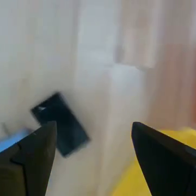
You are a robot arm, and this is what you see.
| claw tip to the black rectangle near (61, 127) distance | 73 millimetres. |
